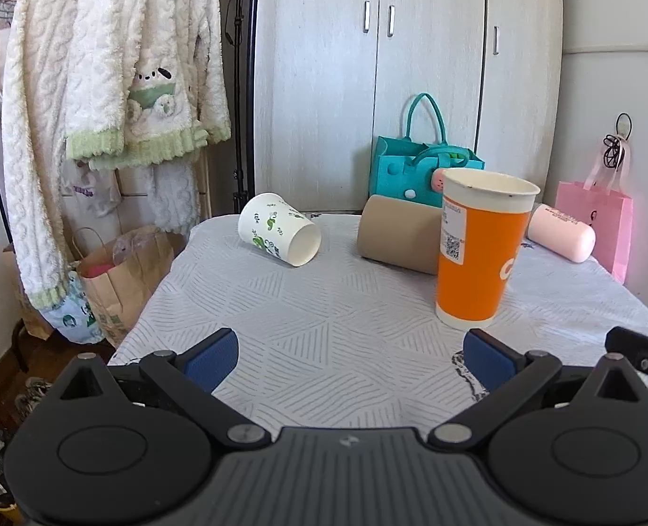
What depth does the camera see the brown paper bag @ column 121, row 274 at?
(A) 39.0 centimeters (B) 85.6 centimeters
B
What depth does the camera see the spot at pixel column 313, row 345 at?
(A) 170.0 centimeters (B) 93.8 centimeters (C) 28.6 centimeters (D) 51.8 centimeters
C
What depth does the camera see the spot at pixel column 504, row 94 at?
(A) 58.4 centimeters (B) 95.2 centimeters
B
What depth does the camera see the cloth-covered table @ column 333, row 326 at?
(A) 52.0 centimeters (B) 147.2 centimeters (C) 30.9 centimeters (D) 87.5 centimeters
C
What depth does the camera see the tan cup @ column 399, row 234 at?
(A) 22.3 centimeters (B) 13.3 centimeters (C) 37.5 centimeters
C
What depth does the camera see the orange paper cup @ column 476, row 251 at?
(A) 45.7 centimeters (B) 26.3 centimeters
B
